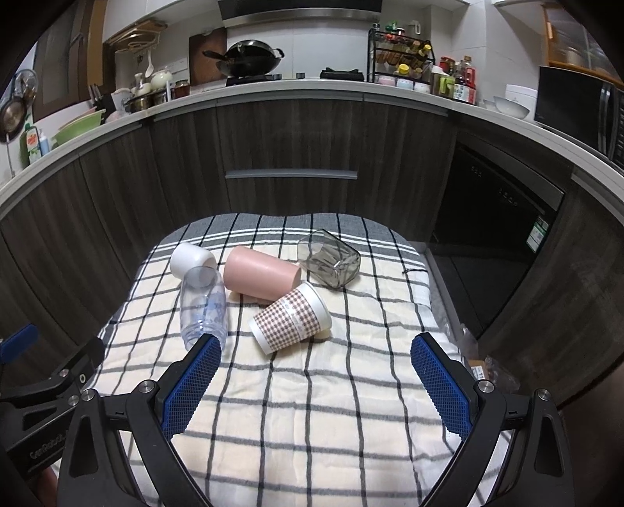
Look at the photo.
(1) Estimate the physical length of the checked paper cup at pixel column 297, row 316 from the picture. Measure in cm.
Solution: My estimate is 9.4 cm.
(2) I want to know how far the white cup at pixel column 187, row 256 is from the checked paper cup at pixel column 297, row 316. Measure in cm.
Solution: Somewhere around 22.0 cm.
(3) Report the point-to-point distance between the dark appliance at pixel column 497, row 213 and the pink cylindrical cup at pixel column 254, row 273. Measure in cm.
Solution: Looks like 70.2 cm.
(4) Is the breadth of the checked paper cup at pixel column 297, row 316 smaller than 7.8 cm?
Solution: Yes.
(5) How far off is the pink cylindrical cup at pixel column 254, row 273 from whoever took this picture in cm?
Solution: That's 34.2 cm.
